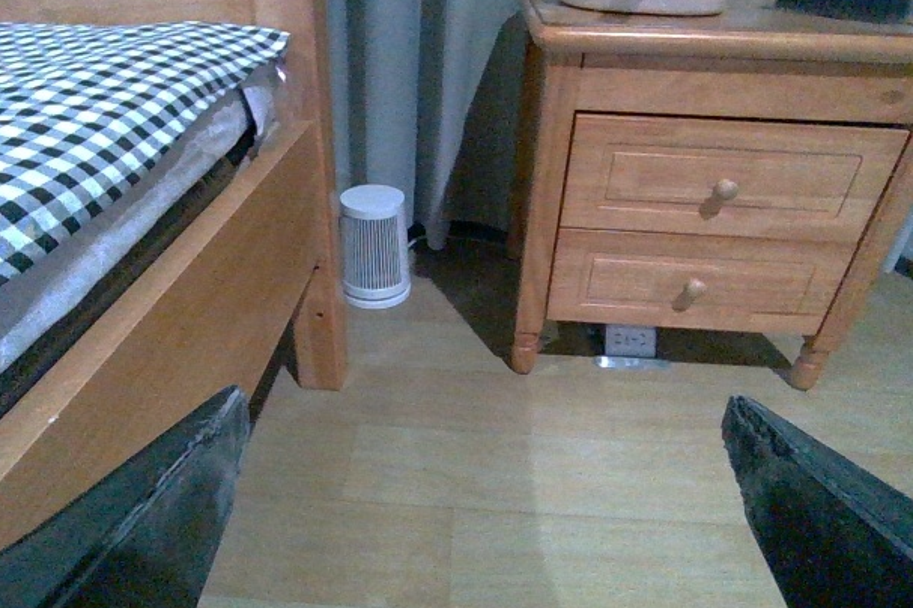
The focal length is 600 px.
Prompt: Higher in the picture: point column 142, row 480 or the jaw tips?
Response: The jaw tips are higher in the picture.

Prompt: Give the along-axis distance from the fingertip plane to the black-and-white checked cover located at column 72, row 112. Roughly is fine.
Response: Around 25 centimetres to go.

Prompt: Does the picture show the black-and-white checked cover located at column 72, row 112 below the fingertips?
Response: No.

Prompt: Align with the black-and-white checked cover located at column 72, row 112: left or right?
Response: The answer is left.

